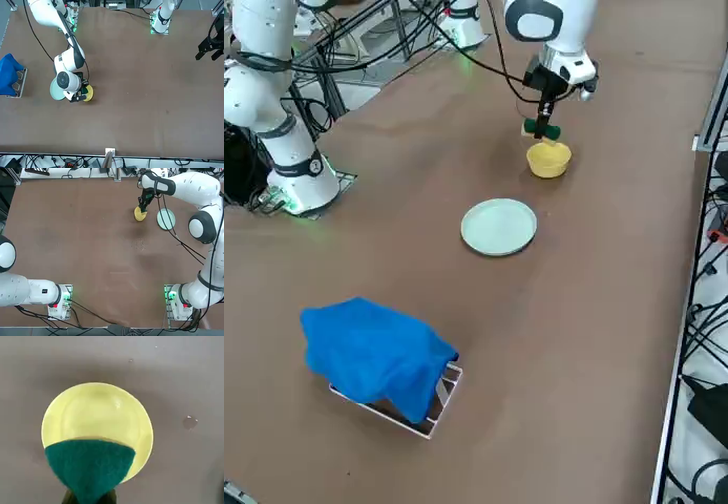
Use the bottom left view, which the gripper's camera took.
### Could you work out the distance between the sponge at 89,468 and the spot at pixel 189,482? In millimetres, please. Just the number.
204

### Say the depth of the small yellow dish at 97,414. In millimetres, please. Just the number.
250

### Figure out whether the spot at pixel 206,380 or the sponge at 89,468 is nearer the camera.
sponge at 89,468

